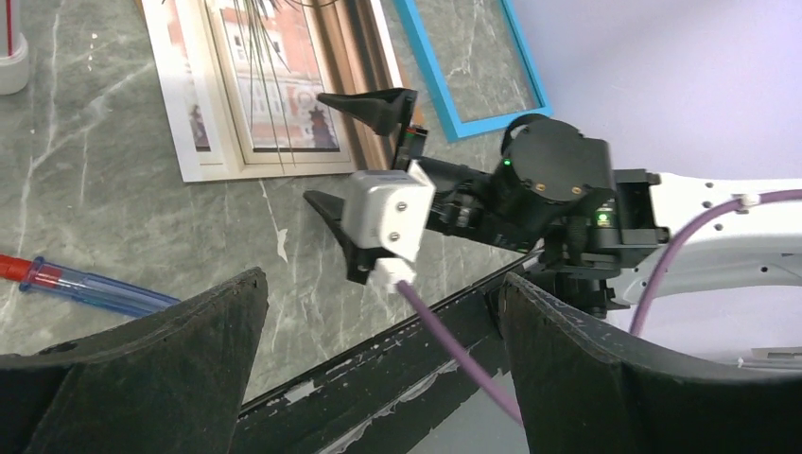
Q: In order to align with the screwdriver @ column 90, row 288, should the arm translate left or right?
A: Left, I think.
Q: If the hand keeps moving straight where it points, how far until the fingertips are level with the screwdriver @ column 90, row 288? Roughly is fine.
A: That'd be 0.06 metres.
